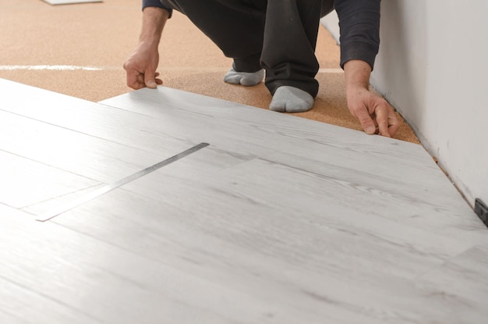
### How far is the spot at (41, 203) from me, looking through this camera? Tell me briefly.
Looks like 1.86 m.

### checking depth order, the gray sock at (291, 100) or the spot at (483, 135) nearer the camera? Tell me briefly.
Going with the spot at (483, 135).

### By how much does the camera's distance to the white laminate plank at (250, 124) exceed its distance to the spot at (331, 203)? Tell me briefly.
Just about 0.39 m.

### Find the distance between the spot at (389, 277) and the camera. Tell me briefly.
The depth is 1.66 m.

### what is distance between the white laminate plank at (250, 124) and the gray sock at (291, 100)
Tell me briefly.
About 0.18 m.

